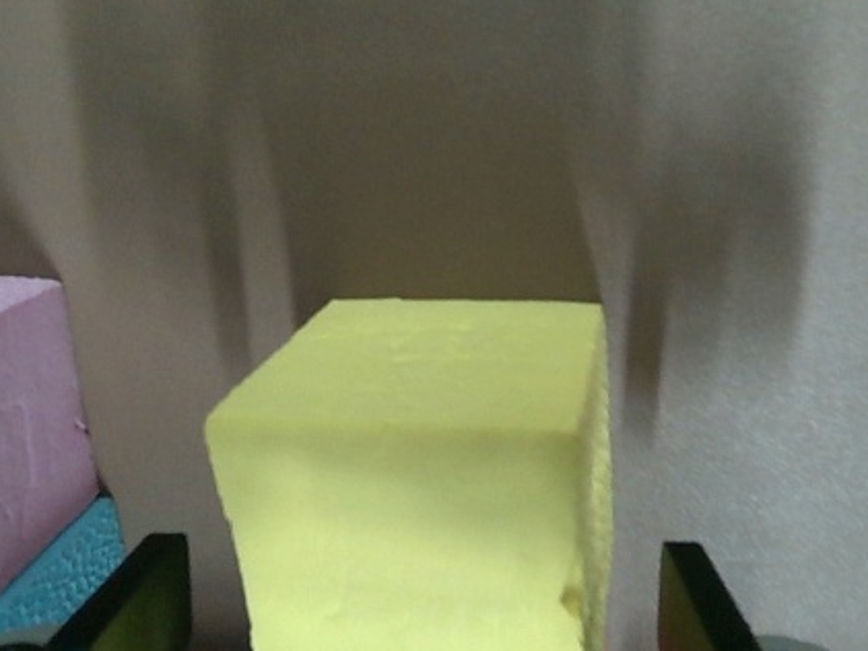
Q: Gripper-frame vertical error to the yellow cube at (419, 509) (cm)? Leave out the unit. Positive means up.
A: 3.0
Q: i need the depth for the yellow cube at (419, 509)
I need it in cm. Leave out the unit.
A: 12.5
